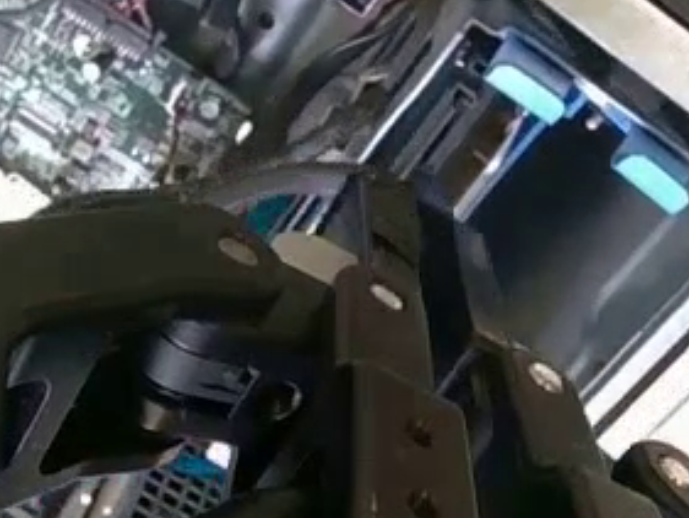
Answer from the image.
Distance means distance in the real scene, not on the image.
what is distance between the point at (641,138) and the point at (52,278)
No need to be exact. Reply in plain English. My estimate is 5 inches.
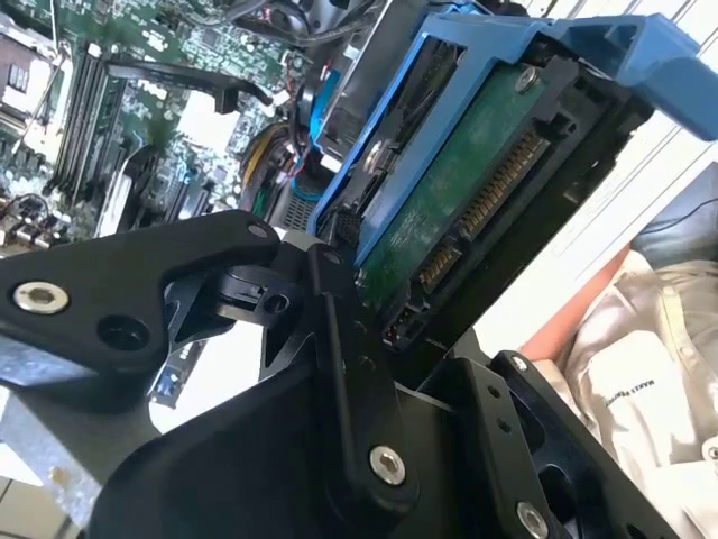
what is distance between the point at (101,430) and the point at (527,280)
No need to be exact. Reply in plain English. My estimate is 20 inches.
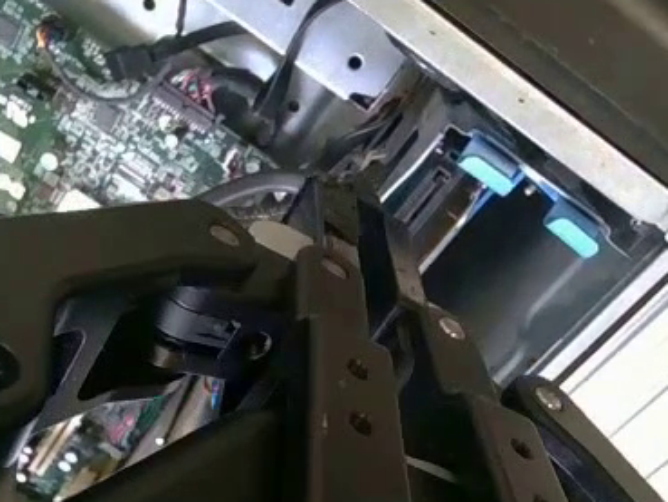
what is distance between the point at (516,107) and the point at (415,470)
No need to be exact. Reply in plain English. My estimate is 5 inches.
